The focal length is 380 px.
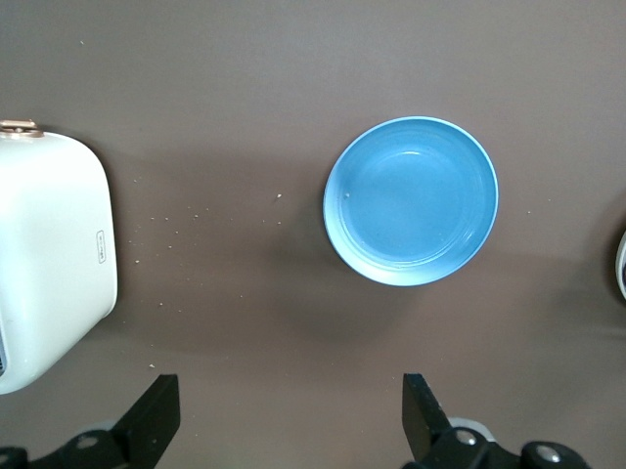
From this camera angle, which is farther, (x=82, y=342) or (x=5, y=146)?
(x=82, y=342)

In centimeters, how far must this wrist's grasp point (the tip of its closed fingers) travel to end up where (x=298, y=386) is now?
40.4

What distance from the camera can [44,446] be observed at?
571 mm

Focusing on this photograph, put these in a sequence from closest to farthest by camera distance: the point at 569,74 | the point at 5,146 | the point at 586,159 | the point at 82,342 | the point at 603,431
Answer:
1. the point at 5,146
2. the point at 569,74
3. the point at 586,159
4. the point at 82,342
5. the point at 603,431

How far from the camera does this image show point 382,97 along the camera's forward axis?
41.3 centimetres

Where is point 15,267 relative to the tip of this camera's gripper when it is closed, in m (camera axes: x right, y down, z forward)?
(-0.234, -0.039, 0.140)

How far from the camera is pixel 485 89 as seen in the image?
0.412m

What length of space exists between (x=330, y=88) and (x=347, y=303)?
10.38 inches

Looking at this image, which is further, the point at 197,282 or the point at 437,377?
the point at 437,377

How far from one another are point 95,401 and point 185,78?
0.467m

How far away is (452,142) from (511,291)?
0.720 ft

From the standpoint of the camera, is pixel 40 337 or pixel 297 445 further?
pixel 297 445

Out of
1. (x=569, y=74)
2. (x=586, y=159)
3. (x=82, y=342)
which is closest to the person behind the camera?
(x=569, y=74)

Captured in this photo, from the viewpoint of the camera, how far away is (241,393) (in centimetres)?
54.2

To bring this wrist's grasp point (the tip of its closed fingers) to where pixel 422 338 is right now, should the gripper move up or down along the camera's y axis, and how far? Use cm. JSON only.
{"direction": "down", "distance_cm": 7.4}

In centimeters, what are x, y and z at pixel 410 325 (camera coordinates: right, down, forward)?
(12.6, 11.7, 50.9)

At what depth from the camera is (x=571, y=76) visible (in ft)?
1.341

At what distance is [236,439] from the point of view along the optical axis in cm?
57.0

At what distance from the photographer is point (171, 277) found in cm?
48.0

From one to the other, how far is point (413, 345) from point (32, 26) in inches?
22.58

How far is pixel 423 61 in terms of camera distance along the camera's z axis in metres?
0.402

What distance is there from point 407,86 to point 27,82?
1.339 ft

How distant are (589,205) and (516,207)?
89mm

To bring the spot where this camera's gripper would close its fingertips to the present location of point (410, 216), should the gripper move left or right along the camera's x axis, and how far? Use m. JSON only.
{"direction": "right", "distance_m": 0.123}

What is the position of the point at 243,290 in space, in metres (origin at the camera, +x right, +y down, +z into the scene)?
(-0.094, 0.067, 0.488)

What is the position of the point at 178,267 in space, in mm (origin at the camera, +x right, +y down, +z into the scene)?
(-174, 36, 476)

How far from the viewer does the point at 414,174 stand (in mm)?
437
